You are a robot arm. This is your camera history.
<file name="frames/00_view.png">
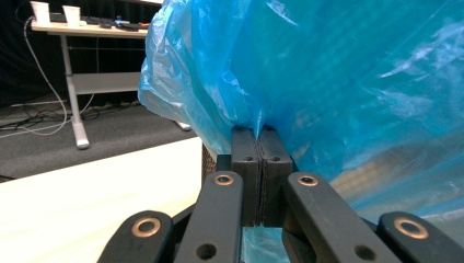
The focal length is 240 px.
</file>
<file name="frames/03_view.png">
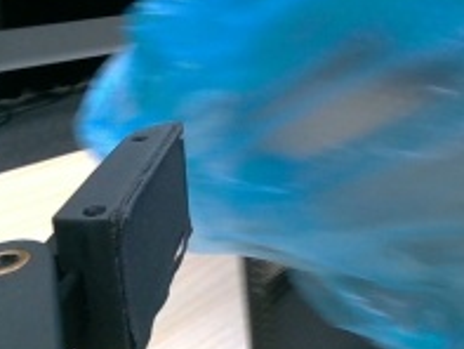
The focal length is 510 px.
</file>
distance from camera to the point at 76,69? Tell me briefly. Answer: Looks like 245.2 cm.
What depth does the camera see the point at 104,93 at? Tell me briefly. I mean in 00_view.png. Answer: Close to 210.2 cm.
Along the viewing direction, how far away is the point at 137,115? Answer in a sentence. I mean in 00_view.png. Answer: The camera is 212.6 cm from the point at 137,115.
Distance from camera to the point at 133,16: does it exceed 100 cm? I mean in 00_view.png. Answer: yes
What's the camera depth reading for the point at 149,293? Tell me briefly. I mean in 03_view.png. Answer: Maybe 8.4 cm.
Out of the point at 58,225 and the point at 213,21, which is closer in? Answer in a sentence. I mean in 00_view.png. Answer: The point at 213,21 sits closer.
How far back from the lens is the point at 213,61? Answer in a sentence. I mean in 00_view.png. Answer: It's about 10.2 cm away.
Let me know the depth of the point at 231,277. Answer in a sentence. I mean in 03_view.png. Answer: I'd estimate 37.9 cm.
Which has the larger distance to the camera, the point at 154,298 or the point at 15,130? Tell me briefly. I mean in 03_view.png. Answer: The point at 15,130, I'd say.
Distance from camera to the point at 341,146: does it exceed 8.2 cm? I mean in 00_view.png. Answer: yes
